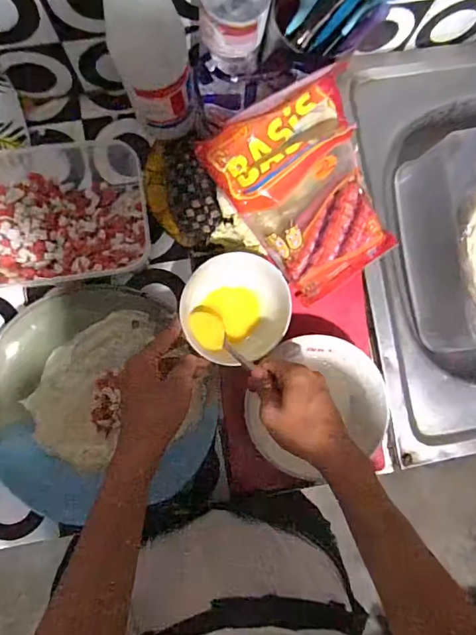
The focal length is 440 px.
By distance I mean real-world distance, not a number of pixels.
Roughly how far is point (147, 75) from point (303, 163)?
171 millimetres

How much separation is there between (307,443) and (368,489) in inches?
2.45

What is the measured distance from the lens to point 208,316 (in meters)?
0.485

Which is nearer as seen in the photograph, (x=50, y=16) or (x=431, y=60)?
(x=50, y=16)

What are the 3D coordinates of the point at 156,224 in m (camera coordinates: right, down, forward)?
(-0.097, -0.111, 0.522)

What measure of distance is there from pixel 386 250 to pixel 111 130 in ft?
1.178

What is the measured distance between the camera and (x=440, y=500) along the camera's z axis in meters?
1.360

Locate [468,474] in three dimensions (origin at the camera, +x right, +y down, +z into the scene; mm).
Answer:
(708, 484, 1345)

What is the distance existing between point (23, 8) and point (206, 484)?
502 mm

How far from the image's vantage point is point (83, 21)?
41.3 cm

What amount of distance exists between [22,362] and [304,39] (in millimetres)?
428

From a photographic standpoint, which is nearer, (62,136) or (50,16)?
(50,16)

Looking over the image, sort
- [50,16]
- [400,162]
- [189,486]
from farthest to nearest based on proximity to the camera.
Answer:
[400,162]
[189,486]
[50,16]

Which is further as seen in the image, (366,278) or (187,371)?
(366,278)

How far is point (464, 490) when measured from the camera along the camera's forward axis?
1.351 metres

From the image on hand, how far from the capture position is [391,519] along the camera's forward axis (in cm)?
35.9

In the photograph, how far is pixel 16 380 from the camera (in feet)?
1.600

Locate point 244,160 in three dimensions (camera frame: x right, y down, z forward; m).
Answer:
(0.007, -0.153, 0.425)

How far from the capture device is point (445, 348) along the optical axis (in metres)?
0.601

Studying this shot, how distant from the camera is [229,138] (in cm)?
41.4

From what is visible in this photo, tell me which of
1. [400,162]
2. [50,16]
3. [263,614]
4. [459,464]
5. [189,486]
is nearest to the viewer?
[263,614]

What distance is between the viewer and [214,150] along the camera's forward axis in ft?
1.360

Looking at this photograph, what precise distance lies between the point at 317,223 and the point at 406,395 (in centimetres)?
23.9
